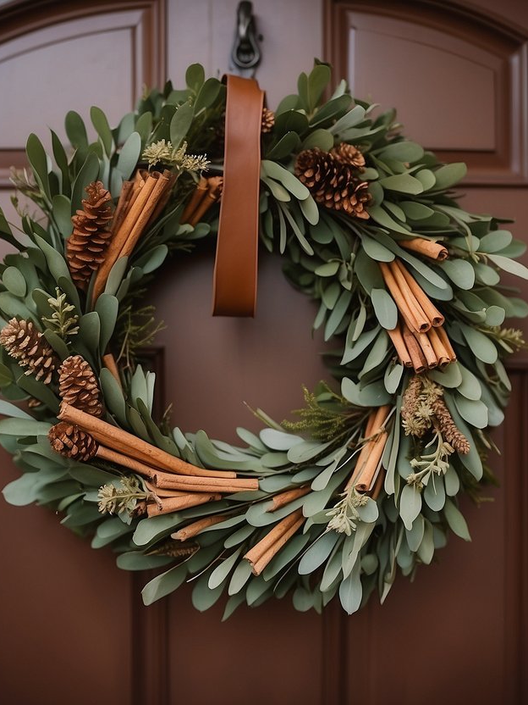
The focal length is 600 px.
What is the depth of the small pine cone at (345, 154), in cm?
78.1
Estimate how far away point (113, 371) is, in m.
0.80
